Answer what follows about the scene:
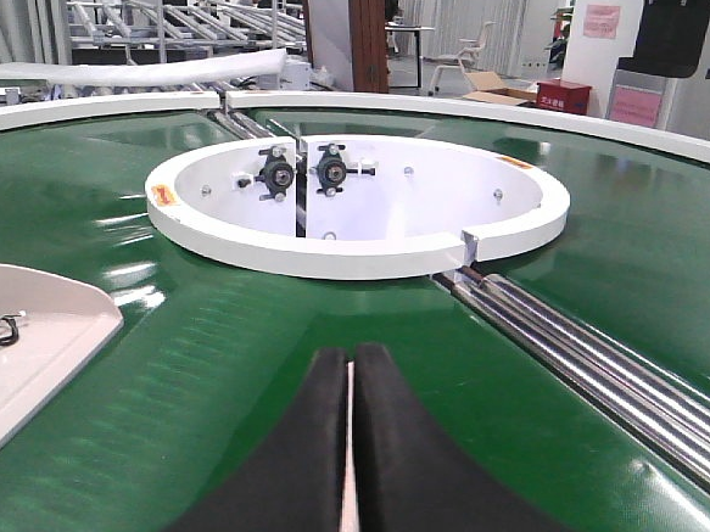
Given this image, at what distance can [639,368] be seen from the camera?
1.829 feet

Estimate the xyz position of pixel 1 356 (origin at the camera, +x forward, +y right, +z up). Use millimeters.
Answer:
(516, -301, -77)

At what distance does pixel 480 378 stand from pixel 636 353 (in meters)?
0.17

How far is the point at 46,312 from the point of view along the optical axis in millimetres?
572

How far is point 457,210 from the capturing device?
1.14 m

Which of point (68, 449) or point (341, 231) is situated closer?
point (68, 449)

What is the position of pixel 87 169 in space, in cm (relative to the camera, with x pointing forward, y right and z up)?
(101.7, -45.6, 16.5)

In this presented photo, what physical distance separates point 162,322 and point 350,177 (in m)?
0.66

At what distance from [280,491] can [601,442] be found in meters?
0.45

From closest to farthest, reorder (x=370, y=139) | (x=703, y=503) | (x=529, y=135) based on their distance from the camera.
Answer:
(x=703, y=503)
(x=370, y=139)
(x=529, y=135)

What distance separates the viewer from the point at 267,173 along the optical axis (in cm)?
109.5

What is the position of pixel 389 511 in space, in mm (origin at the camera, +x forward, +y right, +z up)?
(71, 4, -28)

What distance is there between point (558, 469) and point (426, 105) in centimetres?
136.8

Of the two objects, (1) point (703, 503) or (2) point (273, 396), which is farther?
(2) point (273, 396)

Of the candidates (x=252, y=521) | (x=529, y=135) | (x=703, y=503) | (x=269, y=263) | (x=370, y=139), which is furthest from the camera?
(x=529, y=135)

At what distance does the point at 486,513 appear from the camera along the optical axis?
7.2 cm

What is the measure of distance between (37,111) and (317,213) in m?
0.65

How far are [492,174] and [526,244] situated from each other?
0.34 meters

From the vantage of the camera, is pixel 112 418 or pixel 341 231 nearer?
pixel 112 418

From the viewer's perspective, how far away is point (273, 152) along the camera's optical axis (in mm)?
1099

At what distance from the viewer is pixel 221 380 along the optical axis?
507mm

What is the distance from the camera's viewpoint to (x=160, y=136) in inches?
49.36

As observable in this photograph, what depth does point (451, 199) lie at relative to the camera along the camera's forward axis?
1.15 metres
